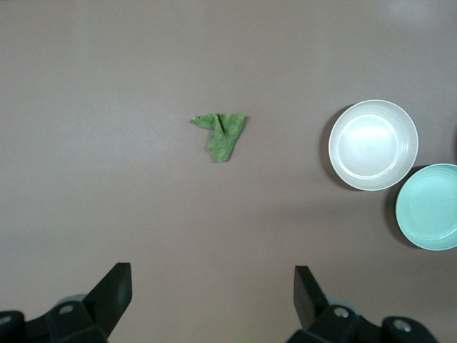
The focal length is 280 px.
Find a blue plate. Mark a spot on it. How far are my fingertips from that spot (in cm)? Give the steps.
Where the fingertips would meet: at (213, 279), depth: about 16.4 cm
Blue plate: at (425, 209), depth: about 63.0 cm
Ahead = object depth - fingertip depth = 63.0 - 16.4 = 46.6 cm
Right of the fingertips: about 45.8 cm
Down from the fingertips: about 1.7 cm
Total distance = sqrt(ahead^2 + right^2 + down^2) = sqrt(46.6^2 + 45.8^2 + 1.7^2) = 65.4 cm
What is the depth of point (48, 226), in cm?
62.9
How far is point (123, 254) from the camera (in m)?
0.637
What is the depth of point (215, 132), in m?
0.606
